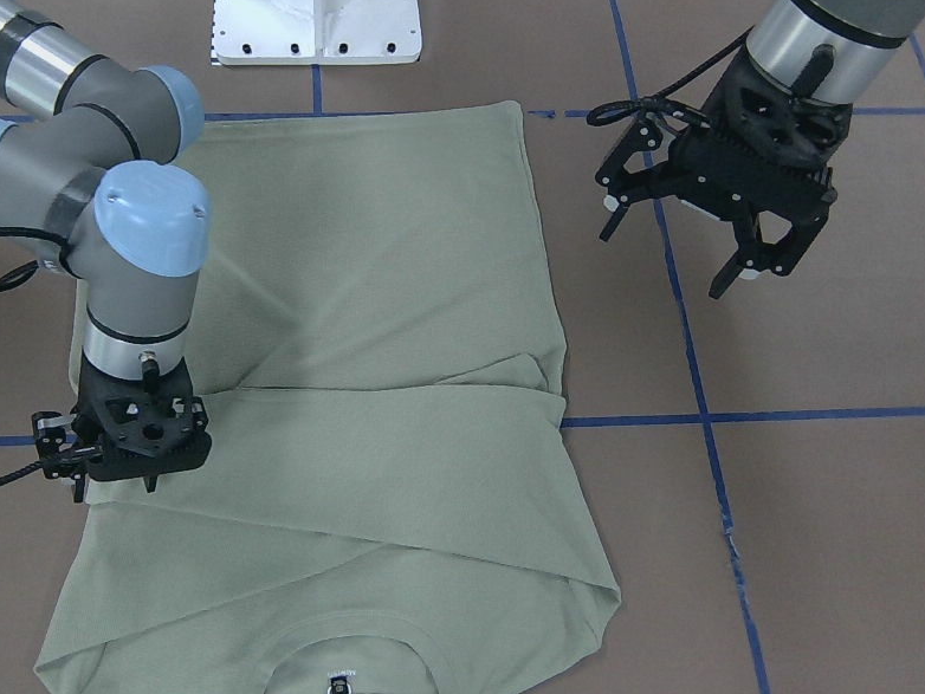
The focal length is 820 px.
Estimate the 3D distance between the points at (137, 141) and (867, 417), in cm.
78.5
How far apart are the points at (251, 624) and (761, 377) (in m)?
0.59
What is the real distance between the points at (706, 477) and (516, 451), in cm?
20.2
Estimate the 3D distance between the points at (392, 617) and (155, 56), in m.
0.73
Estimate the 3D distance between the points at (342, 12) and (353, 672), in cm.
77.3
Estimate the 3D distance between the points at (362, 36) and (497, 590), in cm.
68.2
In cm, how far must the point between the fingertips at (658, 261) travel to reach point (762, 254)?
7.5
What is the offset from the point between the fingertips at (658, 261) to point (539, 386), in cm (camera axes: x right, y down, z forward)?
-4.9, 11.1, 21.1
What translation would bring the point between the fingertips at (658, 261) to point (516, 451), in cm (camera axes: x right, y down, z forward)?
-7.7, 17.5, 18.8
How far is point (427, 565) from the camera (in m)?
0.78
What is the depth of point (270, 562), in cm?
77.2
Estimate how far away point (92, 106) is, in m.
0.62
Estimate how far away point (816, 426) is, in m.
0.86
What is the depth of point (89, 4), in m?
1.06
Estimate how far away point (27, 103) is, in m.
0.67
